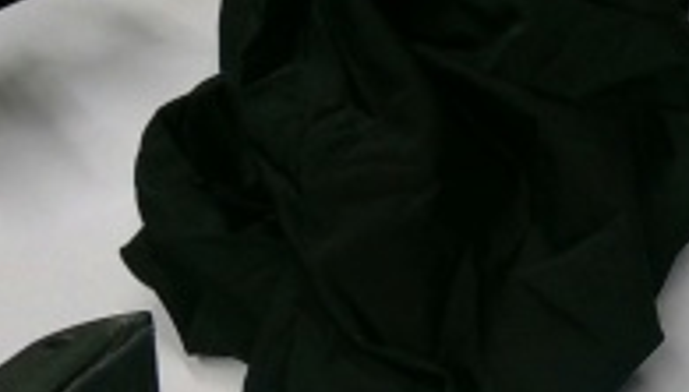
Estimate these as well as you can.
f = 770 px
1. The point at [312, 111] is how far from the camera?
Close to 22.2 centimetres.
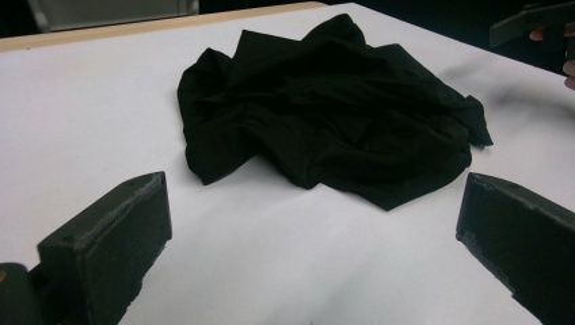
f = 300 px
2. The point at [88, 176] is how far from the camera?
Close to 19.5 centimetres.
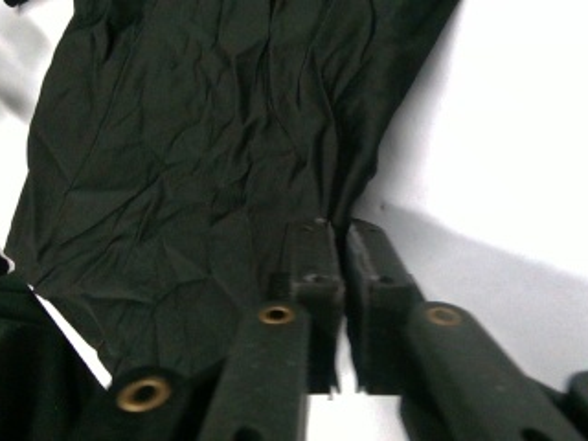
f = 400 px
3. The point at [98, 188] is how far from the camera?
Close to 17.1 centimetres.
